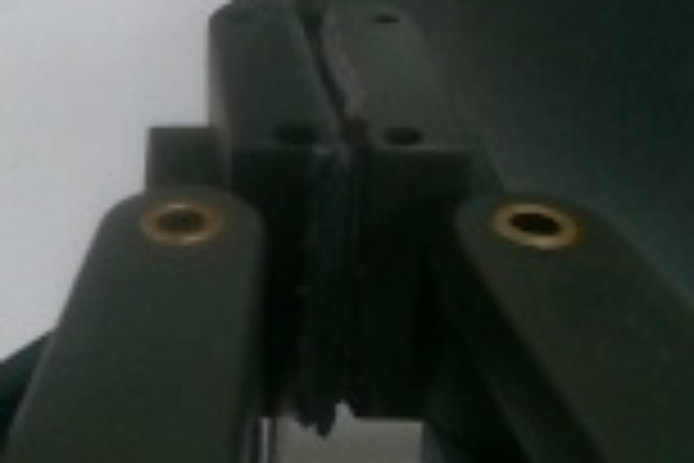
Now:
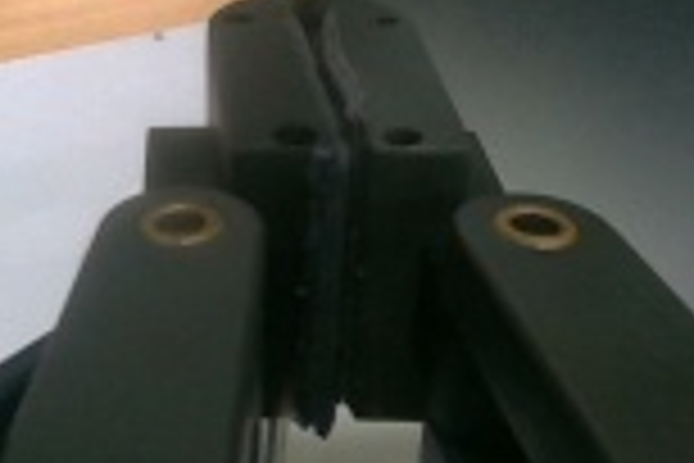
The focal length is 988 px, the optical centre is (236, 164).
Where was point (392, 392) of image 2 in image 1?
on the gripper
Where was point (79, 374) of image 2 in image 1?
on the gripper
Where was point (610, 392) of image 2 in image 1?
on the gripper
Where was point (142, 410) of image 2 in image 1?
on the gripper
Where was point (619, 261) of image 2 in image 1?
on the gripper
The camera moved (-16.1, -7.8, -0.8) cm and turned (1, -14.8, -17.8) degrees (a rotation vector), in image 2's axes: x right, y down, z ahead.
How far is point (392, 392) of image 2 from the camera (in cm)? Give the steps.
Match in image 1: it moves with the camera, so can't triangulate
Estimated depth ≈ 9.0 cm
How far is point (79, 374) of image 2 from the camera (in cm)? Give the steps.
Match in image 1: it moves with the camera, so can't triangulate
Estimated depth ≈ 6.4 cm
